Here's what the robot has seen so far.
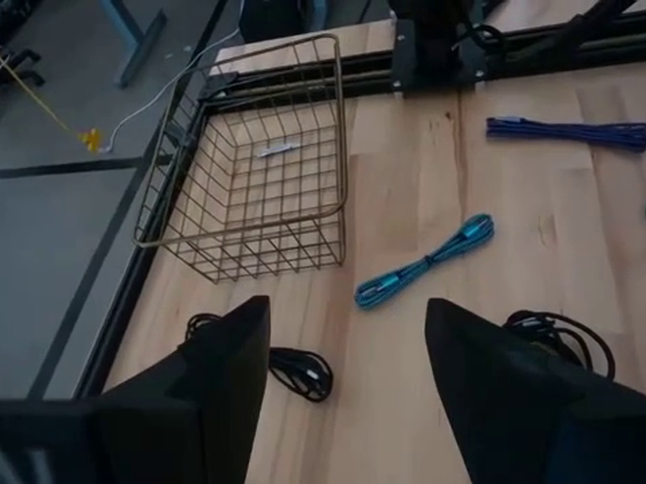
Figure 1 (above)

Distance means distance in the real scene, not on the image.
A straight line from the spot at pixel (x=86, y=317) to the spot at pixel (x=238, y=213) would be 1.462 m long.
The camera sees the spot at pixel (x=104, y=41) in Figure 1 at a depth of 3.177 m.
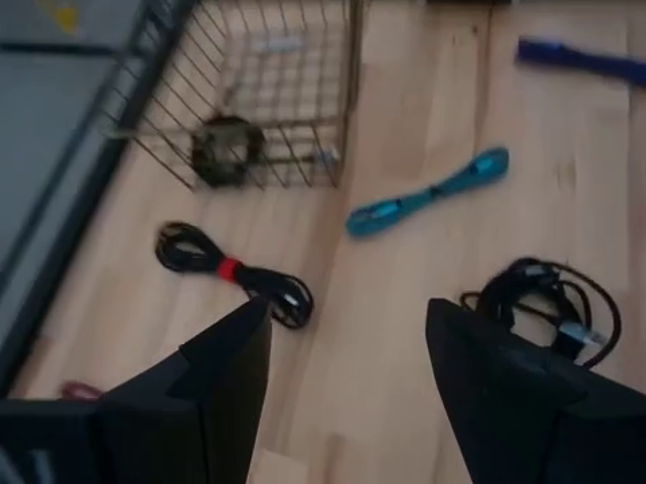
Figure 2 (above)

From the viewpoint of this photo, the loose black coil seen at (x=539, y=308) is 0.363 m away.
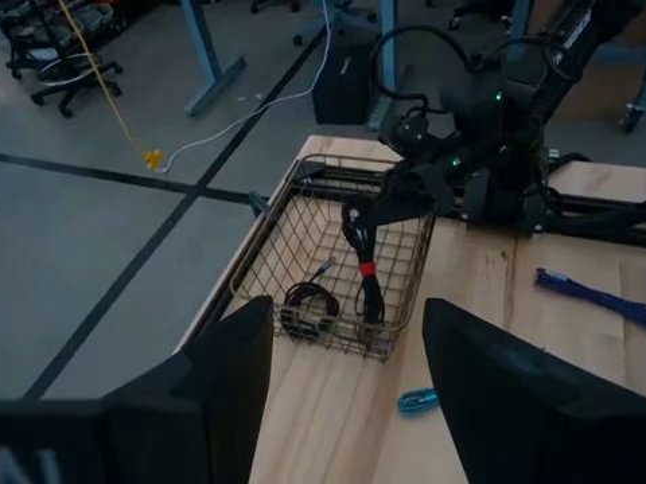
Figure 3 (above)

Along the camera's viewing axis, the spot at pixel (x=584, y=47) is 0.537 m out.
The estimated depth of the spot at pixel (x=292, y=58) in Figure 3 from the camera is 3.364 m.
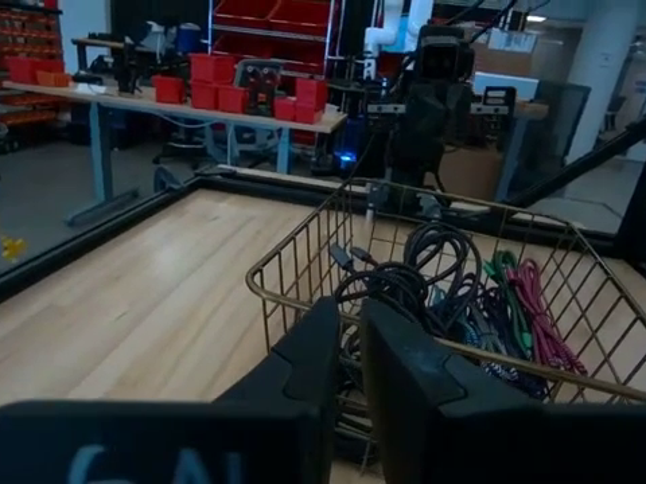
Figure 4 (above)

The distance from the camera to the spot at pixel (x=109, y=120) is 2.862 m.
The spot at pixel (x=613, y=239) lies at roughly 0.734 m from the camera.
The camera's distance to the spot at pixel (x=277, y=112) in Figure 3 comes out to 2.825 m.
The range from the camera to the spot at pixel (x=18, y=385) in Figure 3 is 1.652 m.
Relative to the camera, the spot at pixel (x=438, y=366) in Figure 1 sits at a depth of 0.098 m.
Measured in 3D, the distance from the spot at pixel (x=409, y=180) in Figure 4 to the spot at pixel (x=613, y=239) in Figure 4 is 0.356 m.
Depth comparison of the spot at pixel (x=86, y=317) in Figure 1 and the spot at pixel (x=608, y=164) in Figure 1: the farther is the spot at pixel (x=86, y=317) in Figure 1.
